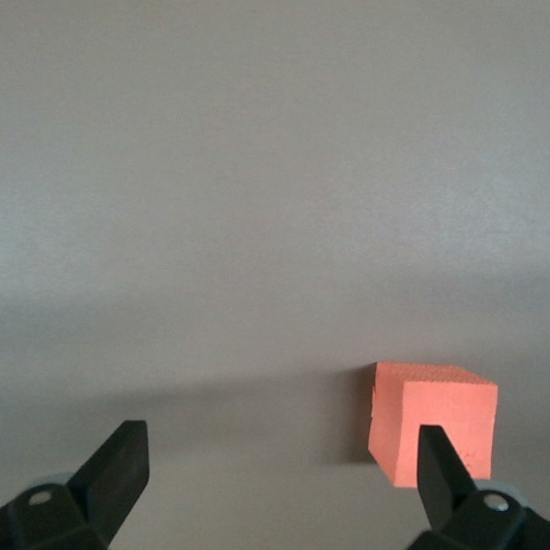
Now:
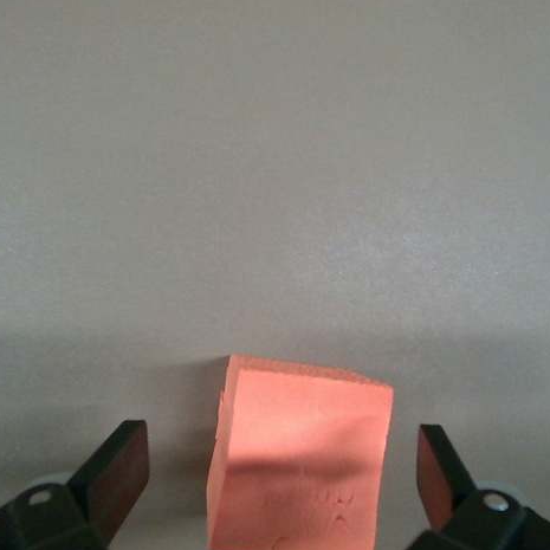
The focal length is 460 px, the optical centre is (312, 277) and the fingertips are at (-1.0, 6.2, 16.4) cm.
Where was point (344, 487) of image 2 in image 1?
[470, 447]
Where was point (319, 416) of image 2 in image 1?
[453, 406]
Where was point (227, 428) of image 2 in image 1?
[393, 416]
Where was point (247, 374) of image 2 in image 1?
[409, 384]
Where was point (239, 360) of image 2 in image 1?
[387, 366]
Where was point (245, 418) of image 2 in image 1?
[408, 410]
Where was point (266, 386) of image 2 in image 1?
[420, 390]
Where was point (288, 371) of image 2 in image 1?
[428, 378]
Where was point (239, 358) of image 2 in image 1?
[386, 365]
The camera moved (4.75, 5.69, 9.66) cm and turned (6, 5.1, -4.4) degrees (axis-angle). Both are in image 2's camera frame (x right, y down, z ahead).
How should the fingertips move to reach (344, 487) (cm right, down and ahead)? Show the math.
Match in image 1: (470, 447)
Lens distortion: small
Without the rotation = (470, 447) rotated by (-6, -5.1, 4.4) degrees = (416, 509)
Shift in x = 416 - 344 = 72 px
Pixels from centre = 416 - 312 = 104 px
Depth = (focal length · move right - pixels from centre · move ahead) / shift = (460 · 4.75 - 104 · 9.66) / 72 = (2185 - 1004.64) / 72 = 1180.36 / 72 = 16.4 cm
Right of the camera = (x - centre x) · depth / focal length = (344 - 312) · 16.4 / 460 = 1.1 cm
Down from the camera = (y - centre y) · depth / focal length = (487 - 277) · 16.4 / 460 = 7.5 cm
Offset = (right, down, depth) - fingertips = (1.1, 7.5, 16.4) - (-1.0, 6.2, 16.4) = (2.1, 1.3, 0.0) cm
Would closing now pinch that exact spot? maybe
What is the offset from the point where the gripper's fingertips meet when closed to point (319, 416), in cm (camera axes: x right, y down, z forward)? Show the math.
Match in image 1: (453, 406)
Lens distortion: small
Without the rotation = (453, 406) rotated by (-6, -5.1, 4.4) degrees = (401, 465)
Shift in x = 401 - 319 = 82 px
Pixels from centre = 401 - 312 = 89 px
Depth = (focal length · move right - pixels from centre · move ahead) / shift = (460 · 4.75 - 89 · 9.66) / 82 = (2185 - 859.74) / 82 = 1325.26 / 82 = 16.2 cm
Right of the camera = (x - centre x) · depth / focal length = (319 - 312) · 16.2 / 460 = 0.2 cm
Down from the camera = (y - centre y) · depth / focal length = (416 - 277) · 16.2 / 460 = 4.9 cm
Offset = (right, down, depth) - fingertips = (0.2, 4.9, 16.2) - (-1.0, 6.2, 16.4) = (1.2, -1.3, -0.2) cm
Would closing now pinch that exact spot? maybe
